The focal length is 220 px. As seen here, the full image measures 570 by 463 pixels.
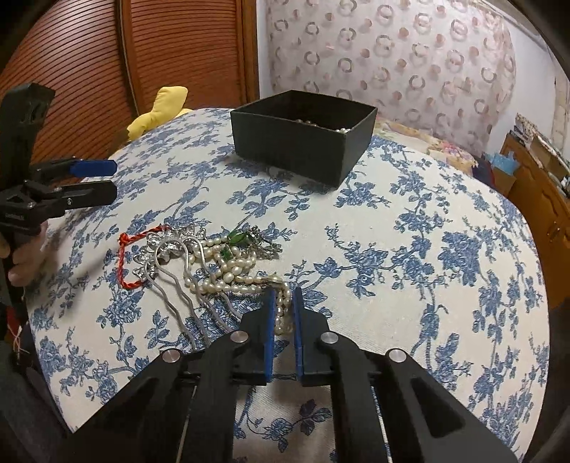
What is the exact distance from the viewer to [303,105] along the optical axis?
0.269 m

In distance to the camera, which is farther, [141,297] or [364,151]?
[364,151]

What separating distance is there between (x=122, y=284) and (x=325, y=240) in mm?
162

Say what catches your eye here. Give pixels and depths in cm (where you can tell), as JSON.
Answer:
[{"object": "silver hairpin", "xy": [170, 245], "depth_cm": 15.7}, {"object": "pearl necklace", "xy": [228, 267]}, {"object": "floral cloth", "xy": [374, 249], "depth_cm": 15.4}, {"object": "green pendant", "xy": [235, 237], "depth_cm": 15.6}]

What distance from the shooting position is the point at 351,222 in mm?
171

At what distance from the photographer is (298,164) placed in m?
0.203

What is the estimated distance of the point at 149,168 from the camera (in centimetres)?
24.4

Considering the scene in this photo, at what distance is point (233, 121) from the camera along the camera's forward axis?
20.6cm

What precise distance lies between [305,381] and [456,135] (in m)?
2.194

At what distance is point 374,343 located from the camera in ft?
0.363

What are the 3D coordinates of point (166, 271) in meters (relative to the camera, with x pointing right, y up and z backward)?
(-0.085, -0.023, -0.143)

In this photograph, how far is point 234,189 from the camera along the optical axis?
0.202 m

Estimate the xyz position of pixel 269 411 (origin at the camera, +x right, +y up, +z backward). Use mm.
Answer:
(-7, -89, -89)

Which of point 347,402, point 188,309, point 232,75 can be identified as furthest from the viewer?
point 232,75

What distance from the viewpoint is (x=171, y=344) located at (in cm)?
11.1

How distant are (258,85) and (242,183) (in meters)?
2.258

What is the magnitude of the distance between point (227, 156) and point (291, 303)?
0.642 feet
